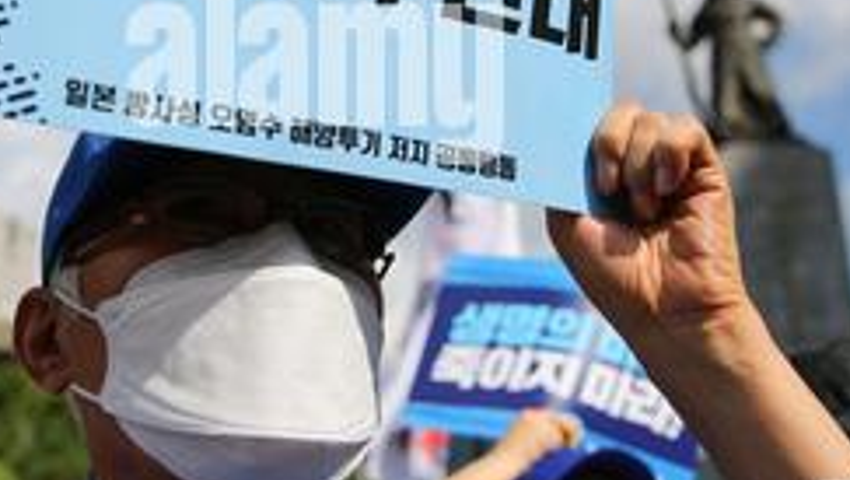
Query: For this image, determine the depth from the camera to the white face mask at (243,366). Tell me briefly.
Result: I'd say 730 mm.
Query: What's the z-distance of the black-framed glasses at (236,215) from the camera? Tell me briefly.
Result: Maybe 754 mm.
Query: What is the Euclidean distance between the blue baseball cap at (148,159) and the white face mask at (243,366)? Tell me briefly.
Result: Straight line: 114 mm.
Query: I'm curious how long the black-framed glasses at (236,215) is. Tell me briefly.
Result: 148 mm, roughly.
